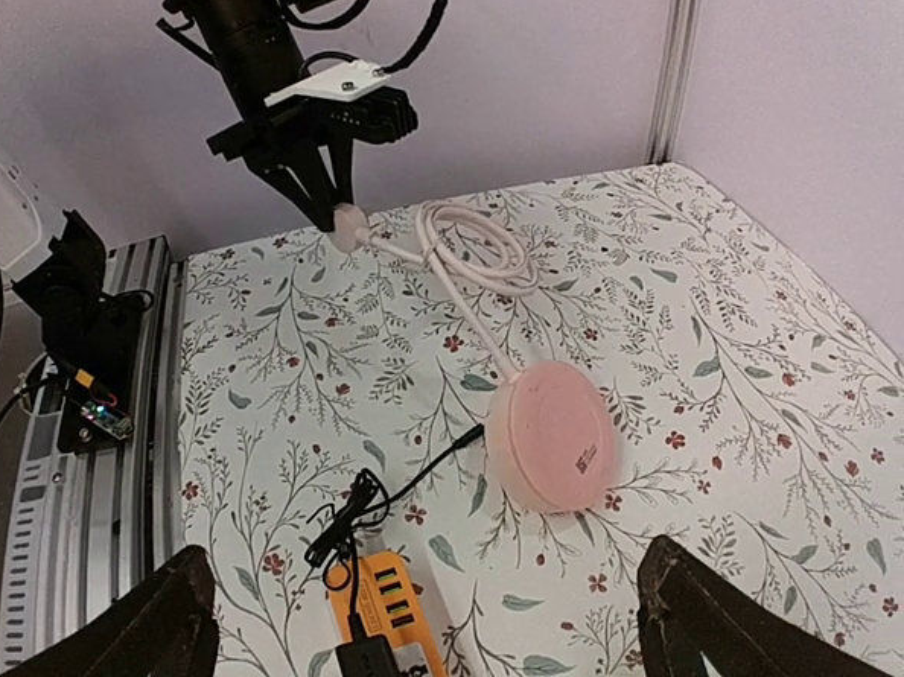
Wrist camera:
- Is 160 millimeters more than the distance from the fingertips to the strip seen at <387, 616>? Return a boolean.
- False
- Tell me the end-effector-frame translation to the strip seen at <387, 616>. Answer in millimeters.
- Left 19 millimeters, then down 182 millimeters, then forward 101 millimeters.
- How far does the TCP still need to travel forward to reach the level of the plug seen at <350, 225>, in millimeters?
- 293 millimeters.
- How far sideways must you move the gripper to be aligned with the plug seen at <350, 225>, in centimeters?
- Left 4.8 centimeters.
